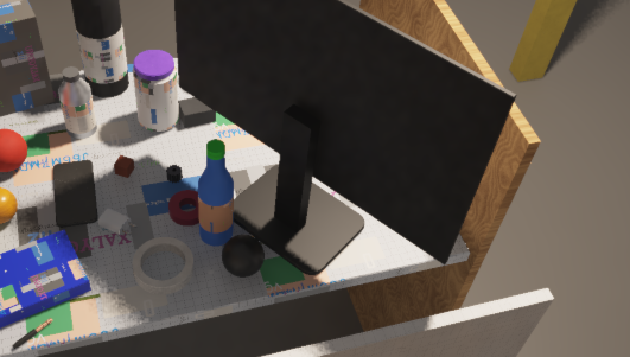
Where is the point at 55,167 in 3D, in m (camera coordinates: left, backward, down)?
(0.490, -1.393, -0.020)

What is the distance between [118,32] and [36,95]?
21.5 cm

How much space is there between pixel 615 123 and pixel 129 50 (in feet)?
5.97

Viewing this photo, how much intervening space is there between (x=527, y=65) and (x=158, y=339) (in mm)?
1691

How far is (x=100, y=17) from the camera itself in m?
1.38

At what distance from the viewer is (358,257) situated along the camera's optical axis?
133.9cm

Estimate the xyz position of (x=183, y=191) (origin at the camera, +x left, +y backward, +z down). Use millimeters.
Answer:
(244, -1373, 24)

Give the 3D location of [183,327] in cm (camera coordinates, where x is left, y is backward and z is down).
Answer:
(36.6, -205.8, 41.5)

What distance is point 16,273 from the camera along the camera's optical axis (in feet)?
3.99

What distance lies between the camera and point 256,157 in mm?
1471

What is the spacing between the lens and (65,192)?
1357 mm

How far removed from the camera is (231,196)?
1.25 metres

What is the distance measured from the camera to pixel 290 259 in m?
1.31

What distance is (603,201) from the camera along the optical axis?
8.269ft

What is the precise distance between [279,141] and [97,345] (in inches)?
40.87

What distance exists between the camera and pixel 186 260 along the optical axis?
1270mm
